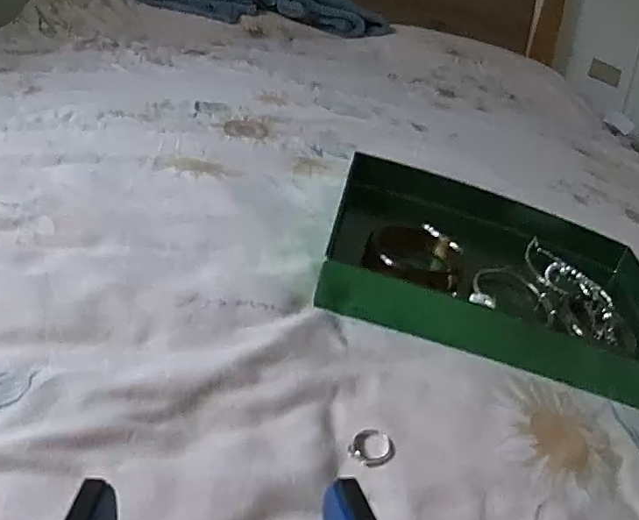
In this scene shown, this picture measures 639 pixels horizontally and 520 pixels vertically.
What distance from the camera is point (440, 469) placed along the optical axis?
23.4 centimetres

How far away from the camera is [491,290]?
0.39m

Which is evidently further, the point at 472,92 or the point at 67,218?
the point at 472,92

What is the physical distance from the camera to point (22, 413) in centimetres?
20.5

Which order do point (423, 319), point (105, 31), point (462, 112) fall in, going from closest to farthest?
point (423, 319) → point (462, 112) → point (105, 31)

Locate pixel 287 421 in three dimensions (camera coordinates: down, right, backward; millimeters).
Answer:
(74, -14, -240)

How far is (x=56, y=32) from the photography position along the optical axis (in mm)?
1151

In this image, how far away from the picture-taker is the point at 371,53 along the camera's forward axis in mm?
1371

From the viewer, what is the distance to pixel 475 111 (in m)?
1.04

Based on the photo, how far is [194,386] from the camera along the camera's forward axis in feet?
0.81

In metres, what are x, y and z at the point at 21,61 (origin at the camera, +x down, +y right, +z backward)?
(-0.400, -0.536, -0.862)

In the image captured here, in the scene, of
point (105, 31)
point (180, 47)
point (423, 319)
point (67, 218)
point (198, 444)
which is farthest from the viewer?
point (105, 31)

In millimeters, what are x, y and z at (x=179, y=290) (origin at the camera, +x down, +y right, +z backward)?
(17, -82, -307)

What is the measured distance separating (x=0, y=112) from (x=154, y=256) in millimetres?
412

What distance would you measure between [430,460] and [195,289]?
0.540 ft

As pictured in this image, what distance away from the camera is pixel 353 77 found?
1075 mm

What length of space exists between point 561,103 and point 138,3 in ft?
3.94

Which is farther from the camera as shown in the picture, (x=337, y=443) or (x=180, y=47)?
(x=180, y=47)

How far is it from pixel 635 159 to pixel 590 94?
1.07 m

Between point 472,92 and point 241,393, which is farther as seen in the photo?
point 472,92

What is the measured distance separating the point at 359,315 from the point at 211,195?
0.562 ft

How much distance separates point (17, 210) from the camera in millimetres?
355

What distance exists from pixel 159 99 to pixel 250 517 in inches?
23.82
